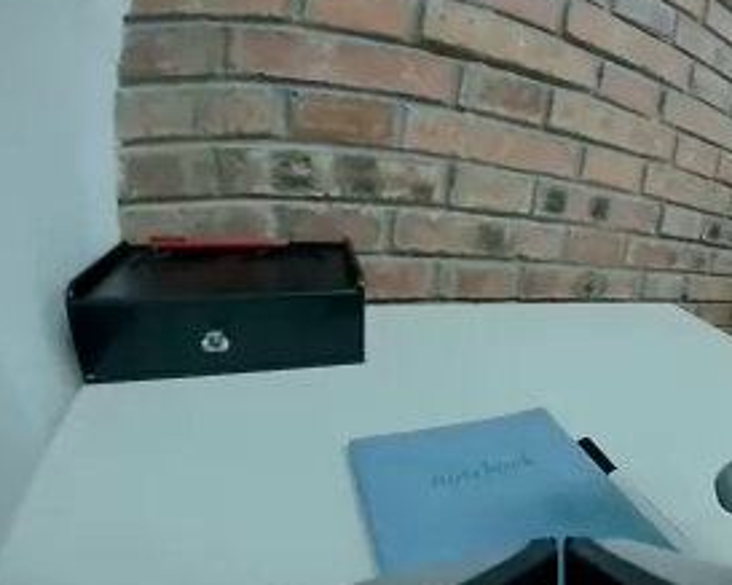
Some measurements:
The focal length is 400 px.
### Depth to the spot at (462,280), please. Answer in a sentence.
The spot at (462,280) appears at a camera distance of 524 millimetres.

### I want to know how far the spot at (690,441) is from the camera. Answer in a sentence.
Looking through the camera, the spot at (690,441) is about 245 millimetres away.

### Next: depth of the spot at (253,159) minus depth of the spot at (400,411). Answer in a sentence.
Depth-wise, the spot at (253,159) exceeds the spot at (400,411) by 136 millimetres.

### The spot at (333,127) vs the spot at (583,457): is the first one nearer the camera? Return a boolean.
False

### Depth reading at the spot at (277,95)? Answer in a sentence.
The distance between the lens and the spot at (277,95) is 432 millimetres.

